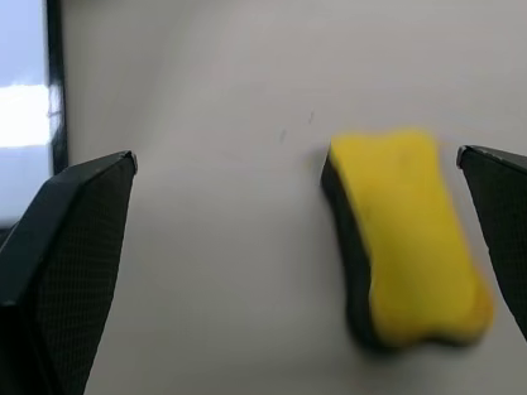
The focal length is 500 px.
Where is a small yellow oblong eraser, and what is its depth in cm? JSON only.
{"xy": [405, 231], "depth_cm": 15.4}
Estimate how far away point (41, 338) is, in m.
0.06
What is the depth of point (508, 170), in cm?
8.5
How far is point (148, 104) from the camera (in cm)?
20.1
